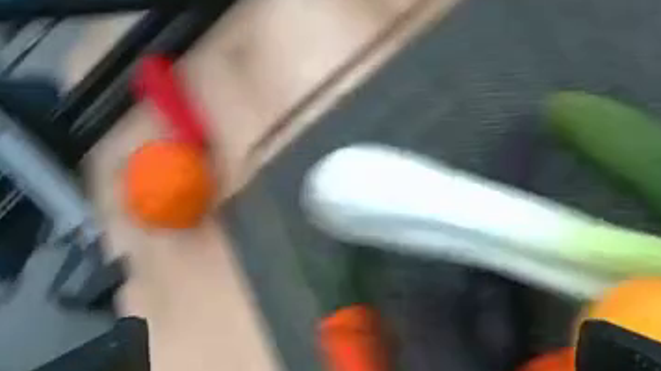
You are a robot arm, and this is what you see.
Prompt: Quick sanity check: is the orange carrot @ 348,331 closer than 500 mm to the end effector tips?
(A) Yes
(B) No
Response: (A)

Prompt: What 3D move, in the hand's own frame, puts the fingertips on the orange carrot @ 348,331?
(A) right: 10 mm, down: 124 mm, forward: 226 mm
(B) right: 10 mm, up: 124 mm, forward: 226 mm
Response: (A)

